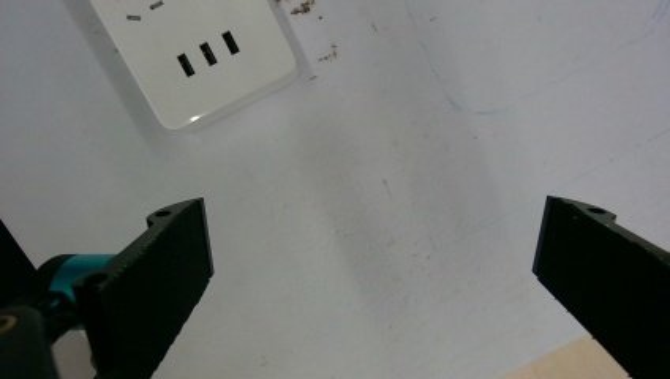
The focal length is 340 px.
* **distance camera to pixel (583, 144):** 0.24 metres
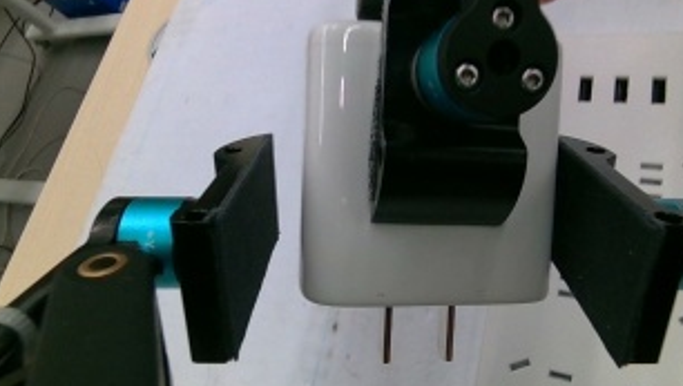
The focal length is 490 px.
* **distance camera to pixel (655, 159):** 0.18 metres
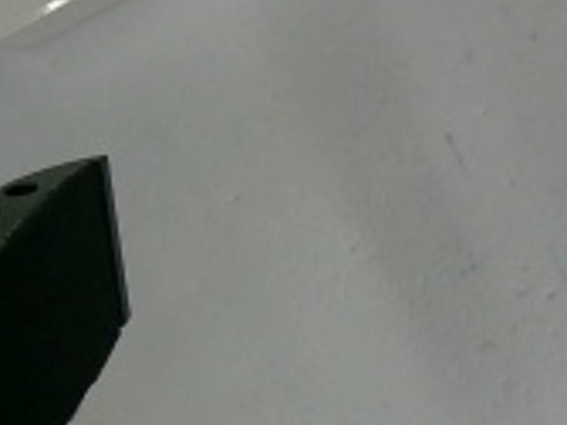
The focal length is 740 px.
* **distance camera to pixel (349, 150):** 0.23 metres
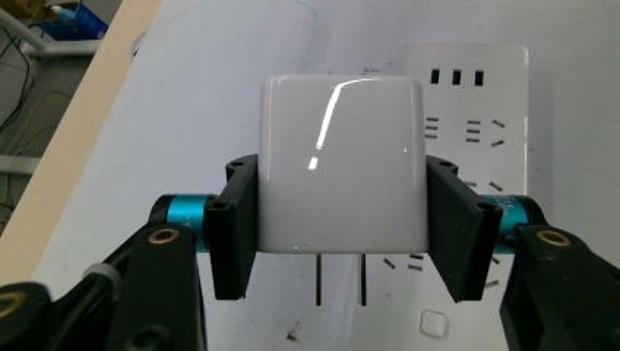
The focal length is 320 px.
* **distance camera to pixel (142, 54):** 0.35 metres
